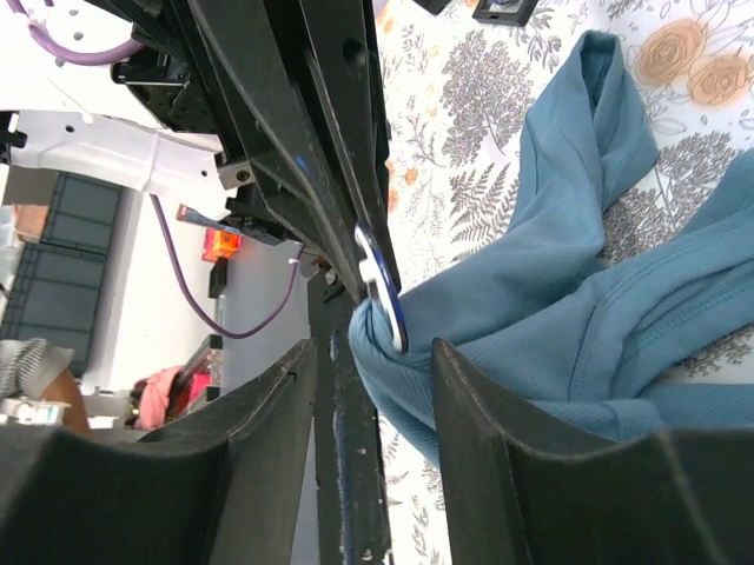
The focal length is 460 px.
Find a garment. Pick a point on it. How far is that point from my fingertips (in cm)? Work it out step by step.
Where the fingertips would meet: at (373, 347), depth ~ 14.9 cm
Garment: at (32, 364), depth ~ 89.2 cm
Forward = object depth - fingertip depth = 89.2 - 14.9 = 74.3 cm
Right of the fingertips ~ -67.1 cm
Down from the fingertips ~ 13.0 cm
Total distance = sqrt(forward**2 + right**2 + down**2) = sqrt(74.3**2 + (-67.1)**2 + 13.0**2) = 101.0 cm
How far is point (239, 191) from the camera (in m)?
0.497
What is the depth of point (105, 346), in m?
2.183
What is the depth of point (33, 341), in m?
0.920
